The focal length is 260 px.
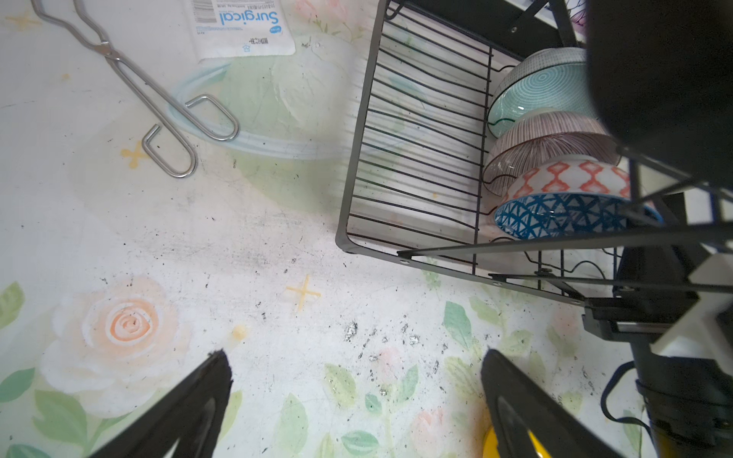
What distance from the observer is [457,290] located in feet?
0.959

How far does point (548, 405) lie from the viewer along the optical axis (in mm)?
69

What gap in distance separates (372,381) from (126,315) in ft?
0.718

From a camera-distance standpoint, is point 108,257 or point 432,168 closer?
point 108,257

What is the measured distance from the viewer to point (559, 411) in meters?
0.067

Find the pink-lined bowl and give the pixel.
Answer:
(551, 138)

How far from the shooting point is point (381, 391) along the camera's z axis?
0.254 metres

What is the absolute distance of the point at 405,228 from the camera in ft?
0.925

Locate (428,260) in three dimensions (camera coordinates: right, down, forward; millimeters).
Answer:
(78, 42, 288)

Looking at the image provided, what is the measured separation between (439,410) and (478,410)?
4.8 centimetres

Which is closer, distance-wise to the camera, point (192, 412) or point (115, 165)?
point (192, 412)

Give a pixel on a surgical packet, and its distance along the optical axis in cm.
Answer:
(241, 31), 26.0 cm

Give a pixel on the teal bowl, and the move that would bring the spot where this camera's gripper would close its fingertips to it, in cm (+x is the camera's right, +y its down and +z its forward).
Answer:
(543,85), offset (20.6, -19.2, 19.1)

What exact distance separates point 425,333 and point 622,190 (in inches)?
7.83

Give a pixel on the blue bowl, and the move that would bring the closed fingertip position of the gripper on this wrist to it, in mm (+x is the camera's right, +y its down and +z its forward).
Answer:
(563,214), offset (161, -56, 107)

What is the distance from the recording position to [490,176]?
0.302 metres

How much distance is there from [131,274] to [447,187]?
1.037 feet

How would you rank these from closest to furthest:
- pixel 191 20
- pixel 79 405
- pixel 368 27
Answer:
pixel 79 405 < pixel 191 20 < pixel 368 27

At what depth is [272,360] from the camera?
23.2 centimetres

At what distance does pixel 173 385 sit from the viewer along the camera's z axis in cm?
21.0

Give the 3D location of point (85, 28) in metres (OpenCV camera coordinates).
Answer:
(-0.242, -0.159, 0.227)
